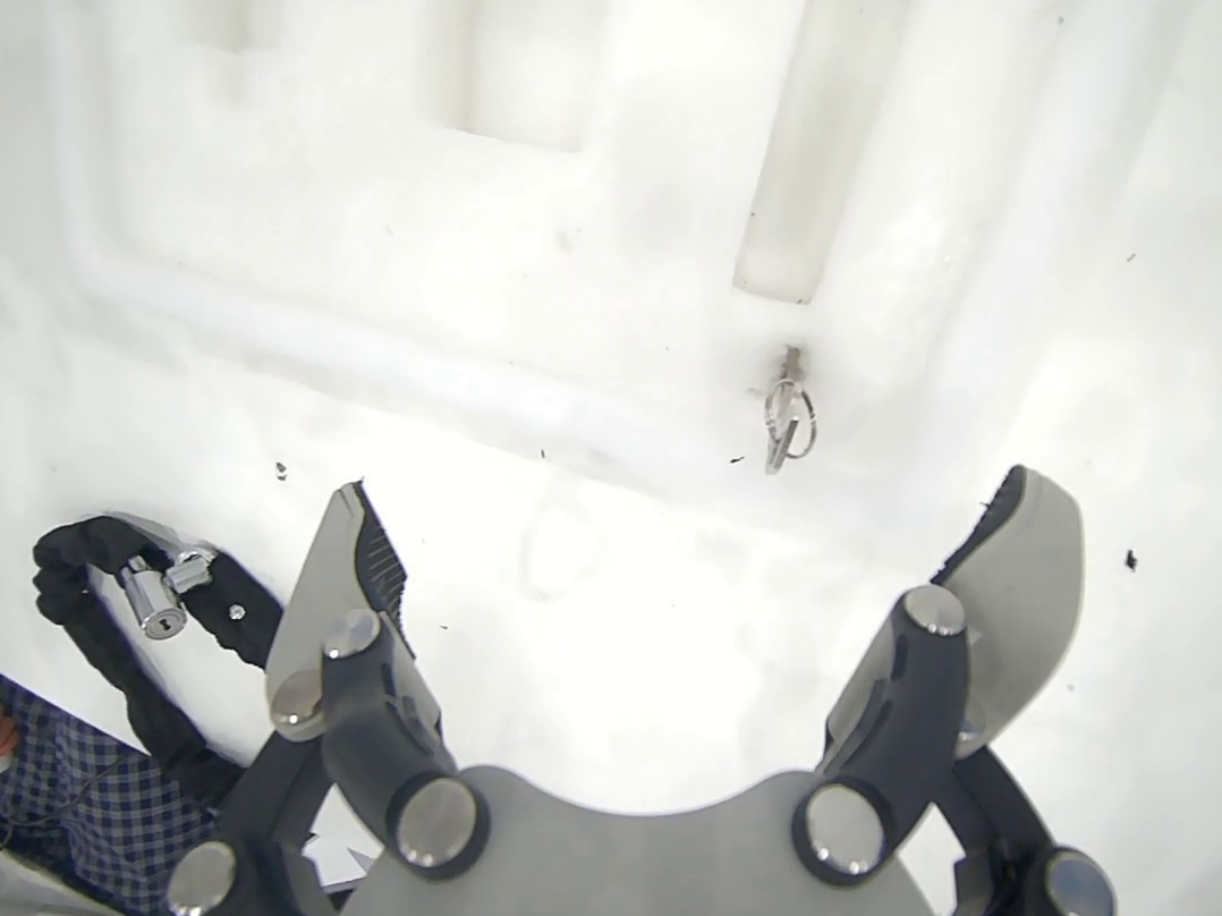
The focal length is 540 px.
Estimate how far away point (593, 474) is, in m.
0.21
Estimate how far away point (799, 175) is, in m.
0.14
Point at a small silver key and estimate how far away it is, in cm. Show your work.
Position in the image: (789, 417)
Endpoints: (789, 346), (791, 458)
Size in the image = √((791 - 789)² + (458 - 346)²) = 112 px
Physical size ≈ 3.2 cm
Distance = focal length × physical size / size in the image = 540 × 3.2 / 112 = 15.4 cm
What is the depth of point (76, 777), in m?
0.56
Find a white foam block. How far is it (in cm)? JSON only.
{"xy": [328, 251], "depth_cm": 16.4}
